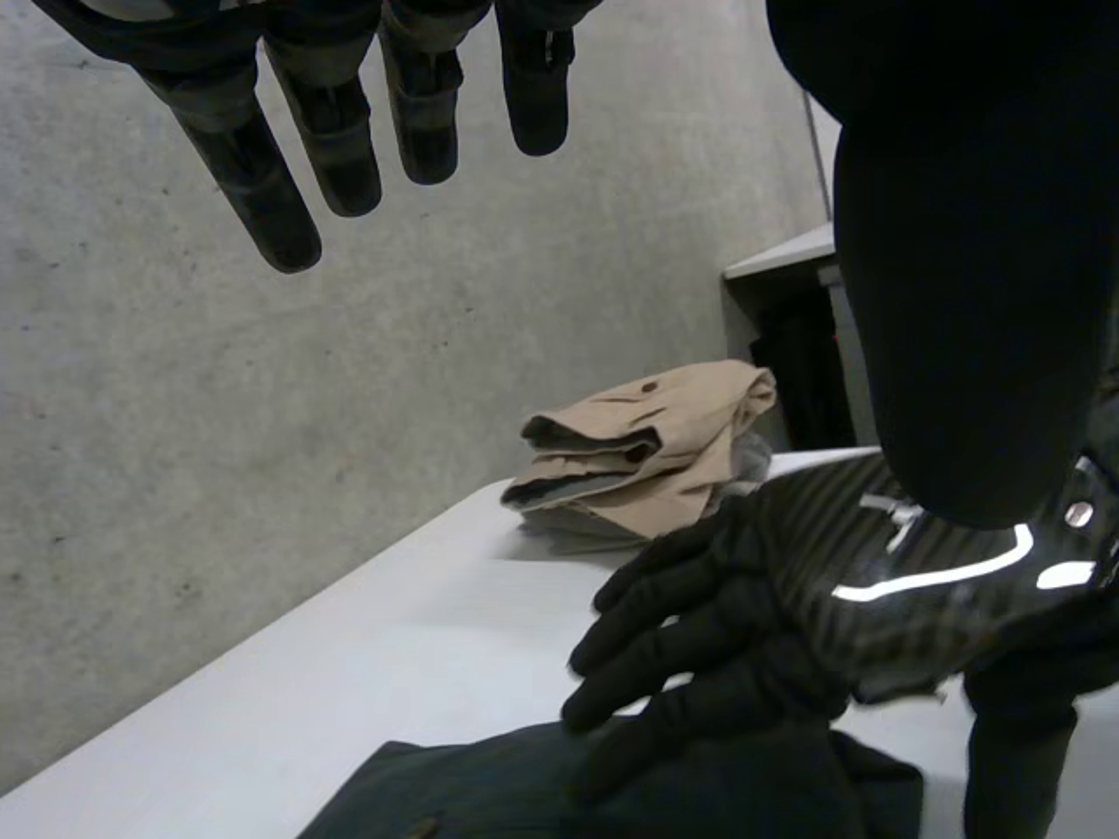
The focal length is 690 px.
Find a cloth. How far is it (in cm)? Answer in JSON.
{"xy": [798, 782], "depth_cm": 30.5}
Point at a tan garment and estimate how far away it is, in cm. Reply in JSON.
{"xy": [635, 458], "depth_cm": 57.4}
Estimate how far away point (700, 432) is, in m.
0.566
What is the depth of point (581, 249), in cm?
124.2
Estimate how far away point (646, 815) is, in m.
0.311
